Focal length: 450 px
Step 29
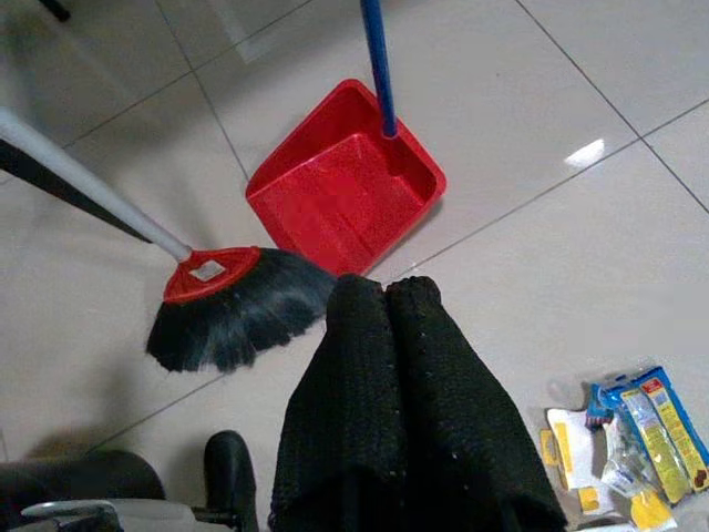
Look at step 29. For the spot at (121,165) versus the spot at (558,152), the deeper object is the spot at (121,165).
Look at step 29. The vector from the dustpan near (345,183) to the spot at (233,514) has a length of 51.2 cm.
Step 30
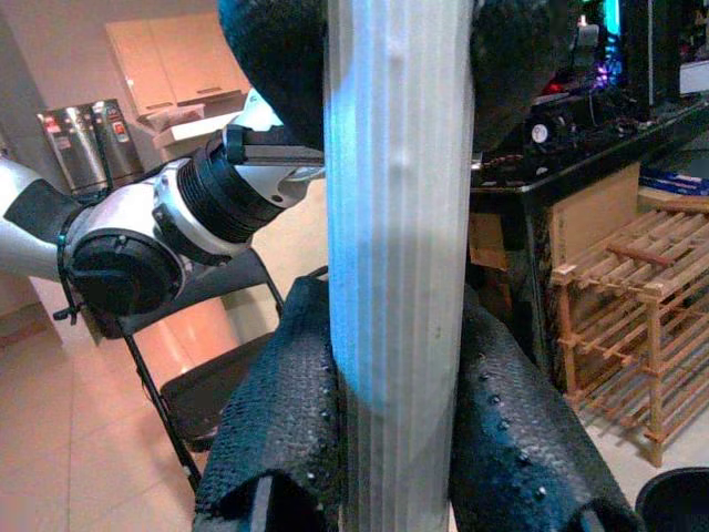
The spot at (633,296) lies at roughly 93.0 cm from the camera.
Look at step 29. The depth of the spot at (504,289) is 64.9 cm.
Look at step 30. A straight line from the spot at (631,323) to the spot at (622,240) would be 19.4 cm long.
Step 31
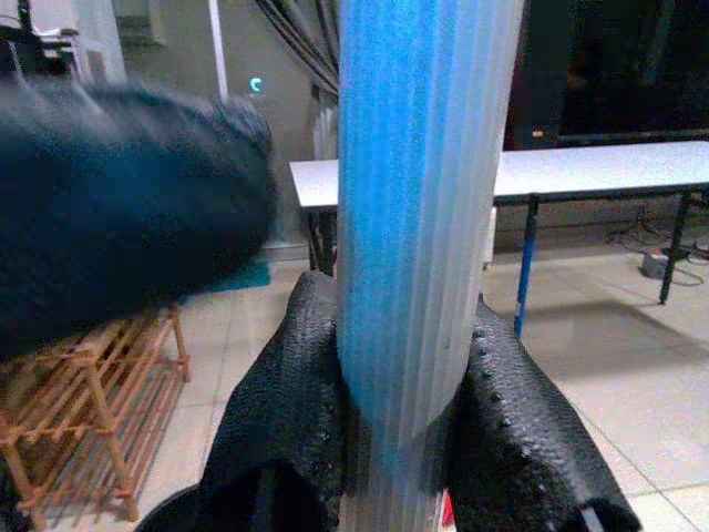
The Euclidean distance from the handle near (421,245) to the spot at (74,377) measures 123.9 cm.
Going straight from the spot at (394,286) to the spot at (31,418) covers 119.7 cm.
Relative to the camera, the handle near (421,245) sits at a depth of 5.6 cm.
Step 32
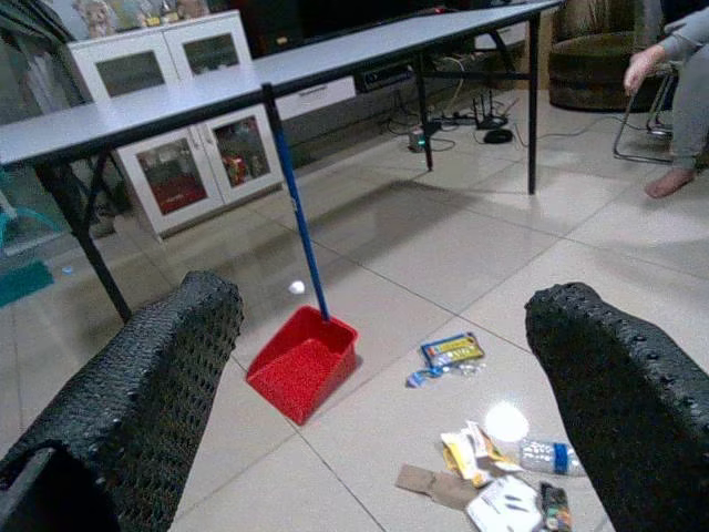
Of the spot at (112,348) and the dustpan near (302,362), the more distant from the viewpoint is the dustpan near (302,362).
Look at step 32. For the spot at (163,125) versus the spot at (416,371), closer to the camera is the spot at (163,125).
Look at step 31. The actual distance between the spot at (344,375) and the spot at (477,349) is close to 2.2 cm.
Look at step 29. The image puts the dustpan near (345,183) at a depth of 73.2 cm.
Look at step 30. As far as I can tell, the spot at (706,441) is 97.7 cm from the camera.
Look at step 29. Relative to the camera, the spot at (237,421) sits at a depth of 67.5 cm.
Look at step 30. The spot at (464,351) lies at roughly 7.2 cm from the camera.
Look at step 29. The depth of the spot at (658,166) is 65.7 cm.
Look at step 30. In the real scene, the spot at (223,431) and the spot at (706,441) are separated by 126.3 cm, point to point.
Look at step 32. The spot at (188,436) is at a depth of 7.2 cm.
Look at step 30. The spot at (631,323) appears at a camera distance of 104.3 cm.
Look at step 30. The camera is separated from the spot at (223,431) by 6.2 cm.
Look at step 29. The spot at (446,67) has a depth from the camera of 76.0 cm.
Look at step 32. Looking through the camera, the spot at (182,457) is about 7.0 cm away.
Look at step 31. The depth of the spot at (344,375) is 6.5 cm.
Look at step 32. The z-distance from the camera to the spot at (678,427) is 6.1 cm.
